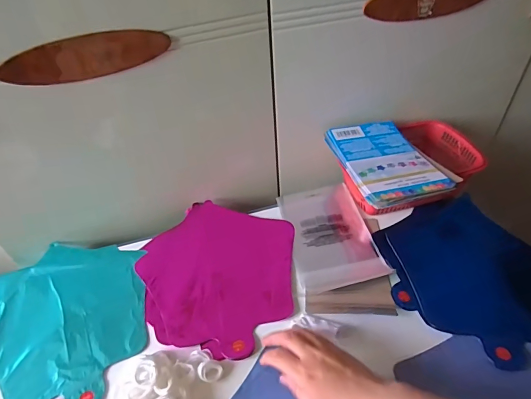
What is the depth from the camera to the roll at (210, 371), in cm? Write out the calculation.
Opposite edges: (196, 371), (222, 371)
True size parallel to the image plane ~ 3.0 cm
Size in pixels = 222 - 196 = 26 px
Focal length ~ 360 px
Depth = focal length * true size / size in pixels = 360 * 3.0 / 26 = 41.5 cm
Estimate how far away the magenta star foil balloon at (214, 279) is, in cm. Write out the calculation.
Opposite edges: (135, 269), (292, 269)
True size parallel to the image plane ~ 22.6 cm
Size in pixels = 292 - 135 = 157 px
Depth = focal length * true size / size in pixels = 360 * 22.6 / 157 = 51.8 cm
